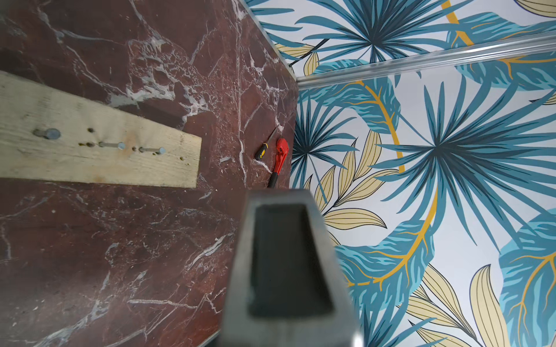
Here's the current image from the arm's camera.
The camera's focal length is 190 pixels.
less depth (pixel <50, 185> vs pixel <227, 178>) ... pixel <50, 185>
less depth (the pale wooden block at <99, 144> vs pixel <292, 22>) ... pale wooden block at <99, 144>
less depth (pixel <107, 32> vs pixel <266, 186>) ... pixel <107, 32>
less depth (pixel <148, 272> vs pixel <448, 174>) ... pixel <148, 272>
